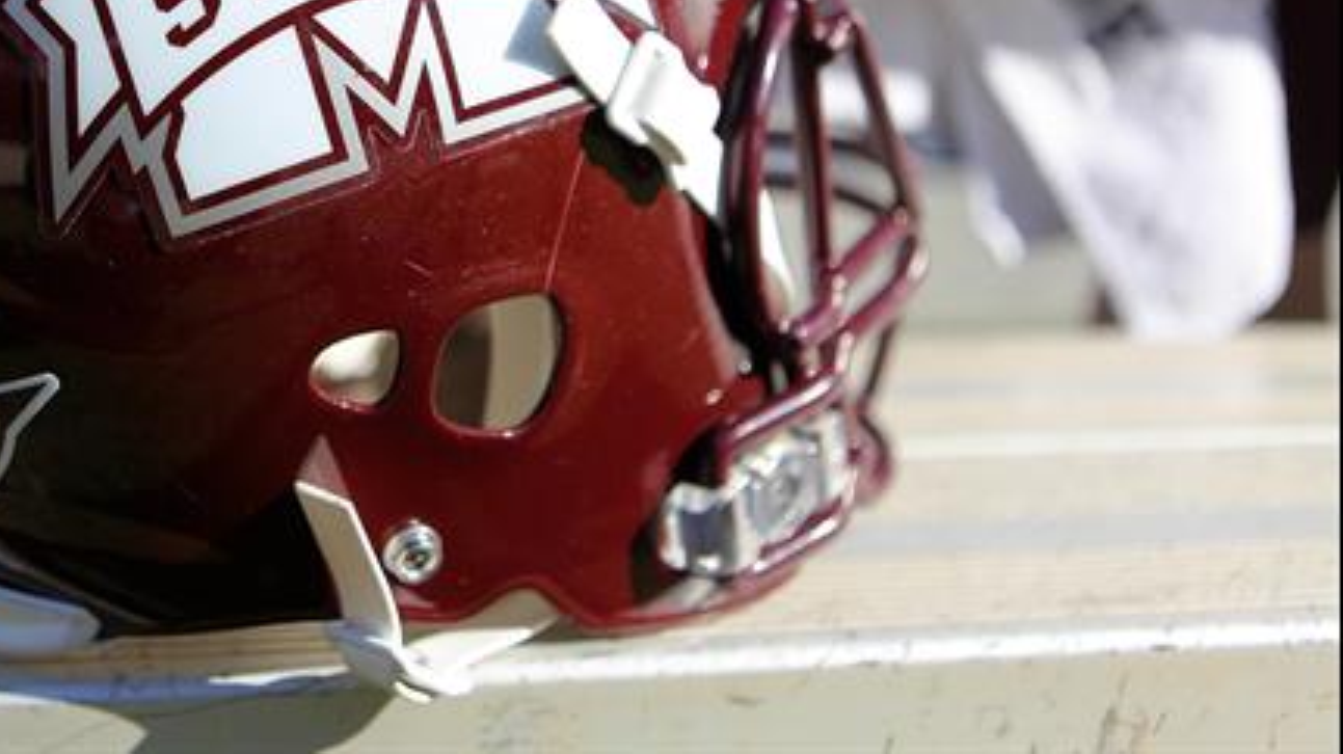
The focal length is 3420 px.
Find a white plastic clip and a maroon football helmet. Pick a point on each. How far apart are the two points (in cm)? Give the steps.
White plastic clip: pixel (384, 624), depth ≈ 78.9 cm
Maroon football helmet: pixel (291, 141), depth ≈ 78.4 cm
Offset across the image ≈ 11.4 cm
Depth offset = 78.9 - 78.4 = 0.5 cm
Straight-line distance = sqrt(offset across the image^2 + depth offset^2) = sqrt(11.4^2 + 0.5^2) = 11.4 cm
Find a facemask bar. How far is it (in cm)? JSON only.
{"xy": [783, 341], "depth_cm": 84.6}
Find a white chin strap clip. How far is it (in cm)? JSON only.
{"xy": [655, 104], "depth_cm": 81.0}
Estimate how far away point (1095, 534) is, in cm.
91.8
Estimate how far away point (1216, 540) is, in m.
0.91
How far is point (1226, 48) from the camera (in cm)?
123.9
